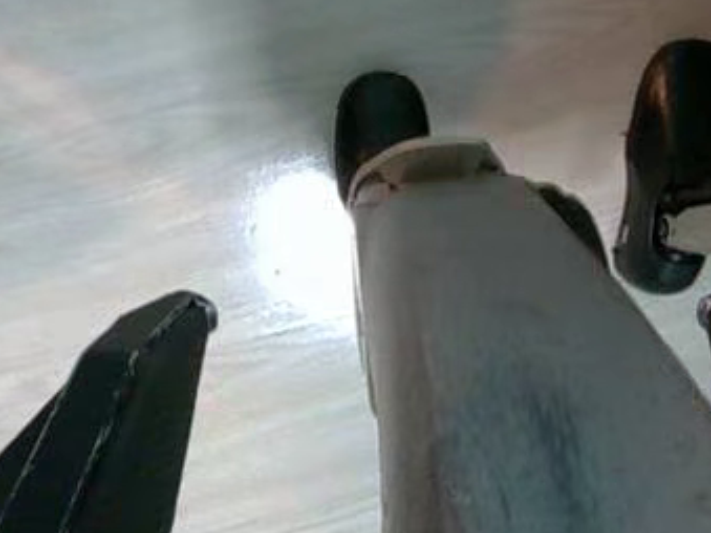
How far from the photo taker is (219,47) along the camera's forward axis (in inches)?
22.75

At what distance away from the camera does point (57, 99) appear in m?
0.590

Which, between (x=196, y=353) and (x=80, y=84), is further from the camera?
(x=80, y=84)

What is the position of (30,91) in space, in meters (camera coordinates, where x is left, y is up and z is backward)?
(0.223, 0.120, -0.586)

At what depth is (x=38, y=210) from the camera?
60.8 cm

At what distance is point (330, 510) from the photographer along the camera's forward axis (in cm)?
70.7

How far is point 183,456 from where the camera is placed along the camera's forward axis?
106 millimetres

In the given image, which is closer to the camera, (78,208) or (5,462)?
(5,462)

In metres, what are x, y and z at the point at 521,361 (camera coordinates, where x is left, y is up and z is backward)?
(-0.031, -0.018, -0.163)

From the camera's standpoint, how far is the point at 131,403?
87mm

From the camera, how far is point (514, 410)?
151 millimetres

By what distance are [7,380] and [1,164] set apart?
0.535 ft

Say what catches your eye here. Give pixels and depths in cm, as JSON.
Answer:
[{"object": "floor", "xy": [34, 91], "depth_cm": 58.6}]

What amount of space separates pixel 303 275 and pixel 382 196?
20.9cm

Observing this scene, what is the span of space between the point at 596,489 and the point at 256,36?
1.612 feet

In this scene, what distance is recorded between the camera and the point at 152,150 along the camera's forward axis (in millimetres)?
601

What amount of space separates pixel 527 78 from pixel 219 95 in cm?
21.9

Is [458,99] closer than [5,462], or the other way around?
[5,462]
